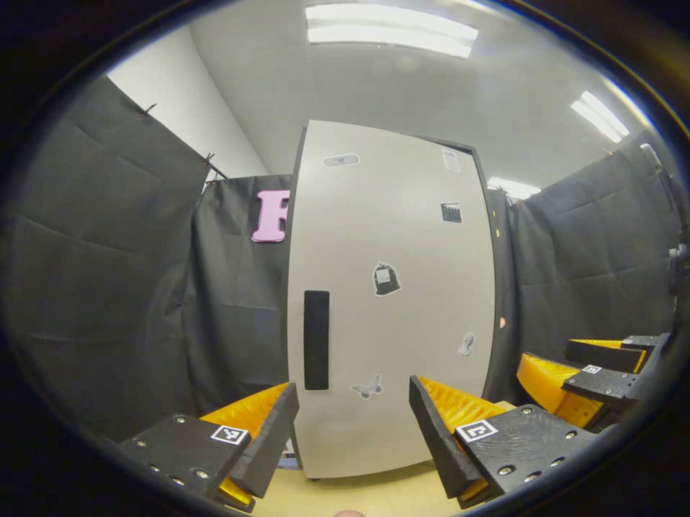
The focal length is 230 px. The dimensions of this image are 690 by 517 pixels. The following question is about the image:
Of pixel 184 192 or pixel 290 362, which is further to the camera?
pixel 184 192

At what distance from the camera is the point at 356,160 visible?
0.40m

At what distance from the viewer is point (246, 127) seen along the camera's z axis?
6.926 ft

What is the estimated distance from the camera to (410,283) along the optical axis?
35.8 centimetres

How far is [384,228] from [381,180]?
0.358 ft

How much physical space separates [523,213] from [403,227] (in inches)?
49.20

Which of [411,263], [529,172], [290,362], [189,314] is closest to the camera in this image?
[290,362]

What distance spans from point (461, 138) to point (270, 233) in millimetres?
2311

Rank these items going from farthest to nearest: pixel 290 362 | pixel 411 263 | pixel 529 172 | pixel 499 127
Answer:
pixel 529 172 > pixel 499 127 > pixel 411 263 > pixel 290 362

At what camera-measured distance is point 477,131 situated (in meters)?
1.78

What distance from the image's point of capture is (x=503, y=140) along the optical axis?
5.827ft

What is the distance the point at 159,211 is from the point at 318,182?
89.8cm

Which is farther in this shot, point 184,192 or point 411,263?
point 184,192

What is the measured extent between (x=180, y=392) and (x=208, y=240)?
85.6 centimetres

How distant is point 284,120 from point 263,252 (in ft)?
6.48

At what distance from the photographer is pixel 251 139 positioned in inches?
92.32

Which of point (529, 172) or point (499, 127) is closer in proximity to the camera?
point (499, 127)

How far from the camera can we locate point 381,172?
40.2 centimetres

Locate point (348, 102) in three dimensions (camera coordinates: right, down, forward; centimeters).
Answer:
(3.7, -171.0, 173.4)

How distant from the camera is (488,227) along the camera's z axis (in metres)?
0.40

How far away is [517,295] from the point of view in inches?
37.27

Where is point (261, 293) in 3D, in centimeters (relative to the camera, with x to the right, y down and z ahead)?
(-37.2, 17.7, 97.3)

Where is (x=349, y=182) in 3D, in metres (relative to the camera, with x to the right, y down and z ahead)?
(0.008, -0.153, 0.390)
